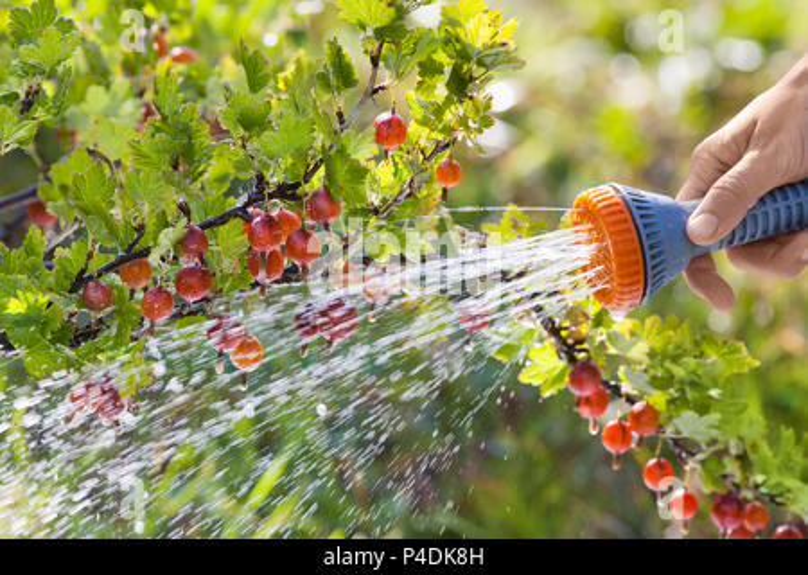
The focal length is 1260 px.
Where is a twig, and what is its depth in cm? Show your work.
Pixel: (412, 182)
Edges: (381, 216), (453, 137)
Span in pixels = sqrt((453 - 381)^2 + (216 - 137)^2) = 107 px
Real span: about 4.4 cm
Distance from the camera = focal length * real span / span in pixels = 1260 * 4.4 / 107 = 51.8 cm
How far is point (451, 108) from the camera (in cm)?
51.8
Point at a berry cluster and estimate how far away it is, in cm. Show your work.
Pixel: (236, 345)
Edges: (214, 318), (255, 369)
Span in pixels = sqrt((255 - 214)^2 + (369 - 318)^2) = 65 px
Real span: about 2.7 cm
Distance from the camera = focal length * real span / span in pixels = 1260 * 2.7 / 65 = 52.3 cm
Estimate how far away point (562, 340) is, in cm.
60.6
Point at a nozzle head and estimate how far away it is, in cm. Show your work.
Pixel: (611, 248)
Edges: (597, 187), (627, 311)
Span in pixels = sqrt((627 - 597)^2 + (311 - 187)^2) = 128 px
Real span: about 5.4 cm
Distance from the camera = focal length * real span / span in pixels = 1260 * 5.4 / 128 = 53.2 cm
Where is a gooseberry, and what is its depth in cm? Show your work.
Pixel: (616, 439)
Edges: (616, 419), (616, 468)
Span in pixels = 468 - 419 = 49 px
Real span: about 2.4 cm
Distance from the camera = focal length * real span / span in pixels = 1260 * 2.4 / 49 = 61.7 cm
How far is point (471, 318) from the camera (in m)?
0.59
